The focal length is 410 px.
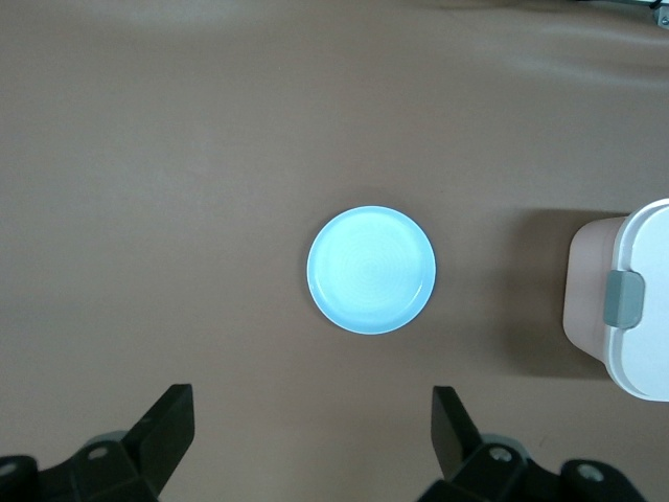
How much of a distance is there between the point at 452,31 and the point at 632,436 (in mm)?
684

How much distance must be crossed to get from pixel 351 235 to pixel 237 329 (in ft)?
0.719

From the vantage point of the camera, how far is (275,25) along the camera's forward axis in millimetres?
576

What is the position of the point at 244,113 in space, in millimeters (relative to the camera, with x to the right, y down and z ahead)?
(-135, -205, 582)

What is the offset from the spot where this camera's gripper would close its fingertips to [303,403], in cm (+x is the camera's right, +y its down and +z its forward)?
(-4.1, 16.1, 44.8)

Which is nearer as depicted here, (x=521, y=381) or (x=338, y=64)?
(x=338, y=64)

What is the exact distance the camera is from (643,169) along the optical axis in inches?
23.95

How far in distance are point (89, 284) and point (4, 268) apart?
0.122m

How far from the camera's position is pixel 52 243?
58.4 centimetres

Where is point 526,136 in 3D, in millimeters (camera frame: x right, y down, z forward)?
(280, -177, 599)

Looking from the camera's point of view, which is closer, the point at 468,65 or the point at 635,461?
the point at 468,65

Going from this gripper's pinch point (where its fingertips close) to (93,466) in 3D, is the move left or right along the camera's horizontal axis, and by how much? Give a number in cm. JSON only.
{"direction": "left", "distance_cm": 5.1}

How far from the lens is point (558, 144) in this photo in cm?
60.2

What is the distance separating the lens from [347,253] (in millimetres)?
597

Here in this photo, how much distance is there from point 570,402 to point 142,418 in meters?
0.682

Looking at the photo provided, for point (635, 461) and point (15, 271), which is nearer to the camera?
point (15, 271)

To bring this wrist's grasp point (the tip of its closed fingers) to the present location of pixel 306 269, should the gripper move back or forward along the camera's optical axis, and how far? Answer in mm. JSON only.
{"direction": "forward", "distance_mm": 436}

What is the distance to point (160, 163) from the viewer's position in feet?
1.910

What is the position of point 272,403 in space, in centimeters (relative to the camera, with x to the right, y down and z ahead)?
(-9.9, 22.3, 61.1)

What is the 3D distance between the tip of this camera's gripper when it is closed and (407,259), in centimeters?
45.3

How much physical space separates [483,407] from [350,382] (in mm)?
211

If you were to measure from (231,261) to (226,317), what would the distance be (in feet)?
0.272

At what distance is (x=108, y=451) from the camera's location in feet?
0.352

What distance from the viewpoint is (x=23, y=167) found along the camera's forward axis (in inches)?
22.65

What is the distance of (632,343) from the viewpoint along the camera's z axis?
463 mm
